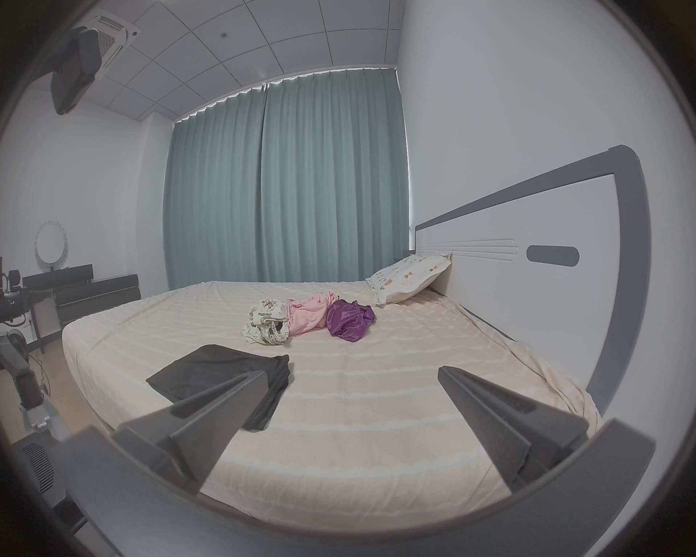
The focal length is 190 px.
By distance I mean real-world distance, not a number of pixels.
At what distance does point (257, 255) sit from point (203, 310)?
124.0 cm

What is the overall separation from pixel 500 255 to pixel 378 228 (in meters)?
1.46

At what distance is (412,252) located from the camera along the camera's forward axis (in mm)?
1617

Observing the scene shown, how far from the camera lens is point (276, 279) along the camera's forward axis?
2012mm

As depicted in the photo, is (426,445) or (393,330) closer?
(426,445)

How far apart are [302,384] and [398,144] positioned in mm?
2163

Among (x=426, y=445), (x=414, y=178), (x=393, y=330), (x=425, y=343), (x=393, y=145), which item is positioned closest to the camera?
(x=426, y=445)

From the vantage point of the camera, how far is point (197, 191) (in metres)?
1.89

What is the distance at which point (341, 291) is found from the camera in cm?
123.0

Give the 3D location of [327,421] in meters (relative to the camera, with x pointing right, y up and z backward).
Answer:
(-0.034, -0.236, -0.265)

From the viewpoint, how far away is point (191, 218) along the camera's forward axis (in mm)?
1953

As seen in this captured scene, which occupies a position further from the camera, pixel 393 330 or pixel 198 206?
pixel 198 206

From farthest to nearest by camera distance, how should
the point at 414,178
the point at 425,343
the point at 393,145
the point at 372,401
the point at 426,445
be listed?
1. the point at 393,145
2. the point at 414,178
3. the point at 425,343
4. the point at 372,401
5. the point at 426,445

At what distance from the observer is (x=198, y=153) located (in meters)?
1.80

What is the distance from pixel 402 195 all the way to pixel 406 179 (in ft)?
0.56

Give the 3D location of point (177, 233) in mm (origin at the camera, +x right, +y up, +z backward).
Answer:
(-2348, 636, -2004)

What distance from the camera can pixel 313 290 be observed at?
1.29 m

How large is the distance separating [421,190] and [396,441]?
60.25 inches

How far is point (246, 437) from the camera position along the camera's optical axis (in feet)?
0.72

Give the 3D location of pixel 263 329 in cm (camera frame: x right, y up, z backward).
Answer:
(-25.5, -15.1, -53.0)

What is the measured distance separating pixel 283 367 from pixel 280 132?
2377mm

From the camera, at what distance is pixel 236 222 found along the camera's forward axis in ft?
6.30

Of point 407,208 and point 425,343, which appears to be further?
point 407,208
